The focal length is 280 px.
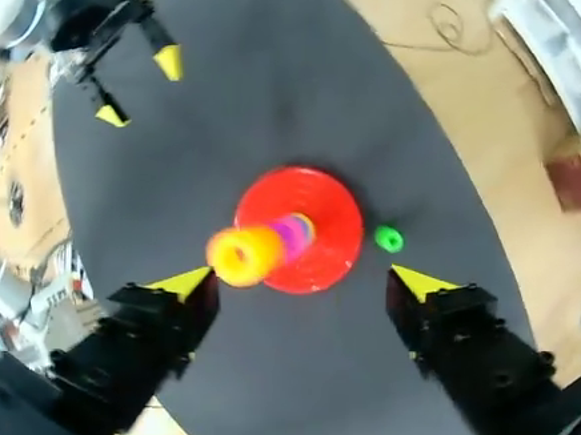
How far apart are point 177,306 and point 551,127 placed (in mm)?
1606

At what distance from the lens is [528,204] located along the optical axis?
3.104 ft

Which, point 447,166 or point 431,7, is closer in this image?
point 447,166

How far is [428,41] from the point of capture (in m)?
0.984

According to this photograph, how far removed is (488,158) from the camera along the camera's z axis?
97.3 cm

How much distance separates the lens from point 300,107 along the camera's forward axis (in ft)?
1.241

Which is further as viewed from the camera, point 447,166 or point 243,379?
point 243,379

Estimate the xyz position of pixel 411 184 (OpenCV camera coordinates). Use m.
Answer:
(0.164, -0.042, 0.359)

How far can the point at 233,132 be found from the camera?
0.396 meters

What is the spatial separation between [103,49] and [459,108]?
1.238 meters

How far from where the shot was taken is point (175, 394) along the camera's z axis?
446mm

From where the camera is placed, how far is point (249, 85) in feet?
1.275

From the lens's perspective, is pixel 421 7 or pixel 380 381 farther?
pixel 421 7

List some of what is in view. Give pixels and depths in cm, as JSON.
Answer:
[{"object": "green cylinder", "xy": [389, 241], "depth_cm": 33.6}]

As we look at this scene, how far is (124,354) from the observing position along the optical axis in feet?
0.187

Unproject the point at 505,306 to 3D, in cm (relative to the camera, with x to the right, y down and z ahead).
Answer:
(33.7, 16.2, 34.2)

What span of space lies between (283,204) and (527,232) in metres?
1.230

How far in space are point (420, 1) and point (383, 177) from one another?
1265 mm
